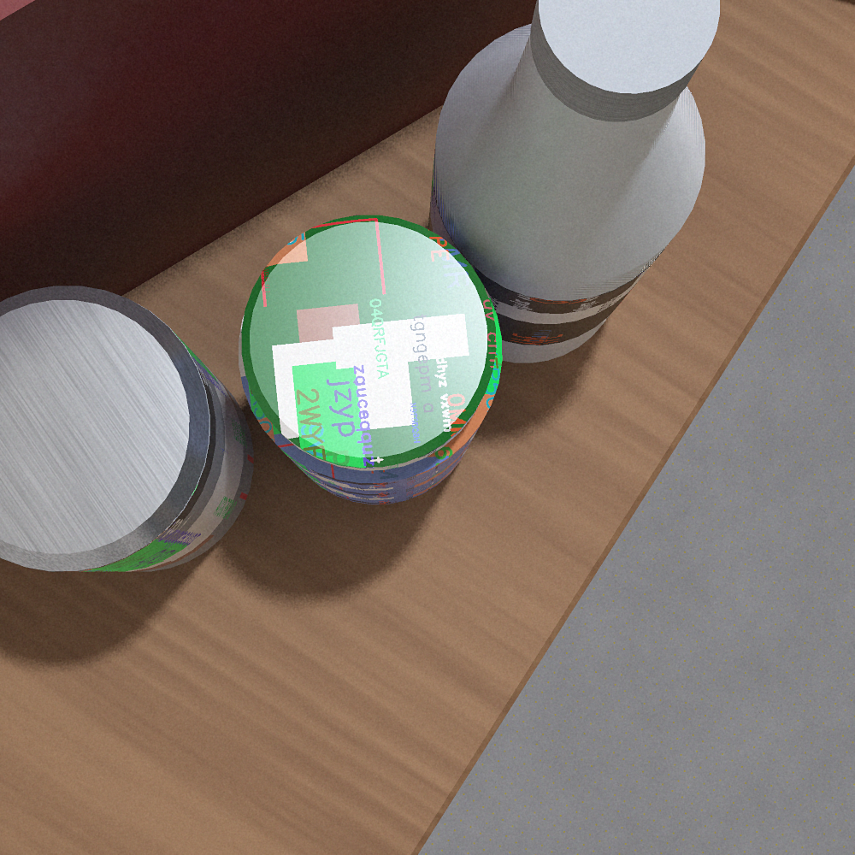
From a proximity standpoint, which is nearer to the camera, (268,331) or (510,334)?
(268,331)

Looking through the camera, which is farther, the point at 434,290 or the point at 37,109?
the point at 434,290

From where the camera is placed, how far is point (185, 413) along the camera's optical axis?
37.0 centimetres

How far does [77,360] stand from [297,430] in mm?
59

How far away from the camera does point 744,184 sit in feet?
1.647

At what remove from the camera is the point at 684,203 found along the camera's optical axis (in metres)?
0.354

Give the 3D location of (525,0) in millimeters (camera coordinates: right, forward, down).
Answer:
(27, 448, -117)

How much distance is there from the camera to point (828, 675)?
1.299 metres

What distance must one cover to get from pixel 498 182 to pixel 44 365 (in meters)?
0.114

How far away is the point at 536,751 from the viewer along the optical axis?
1290 millimetres

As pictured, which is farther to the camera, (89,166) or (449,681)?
(449,681)

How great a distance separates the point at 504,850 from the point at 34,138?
1035 mm

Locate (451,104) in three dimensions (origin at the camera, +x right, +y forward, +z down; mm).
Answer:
(5, 355, -70)

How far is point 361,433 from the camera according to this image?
349 mm

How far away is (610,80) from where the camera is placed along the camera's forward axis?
26.7cm

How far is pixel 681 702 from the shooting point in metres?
1.296
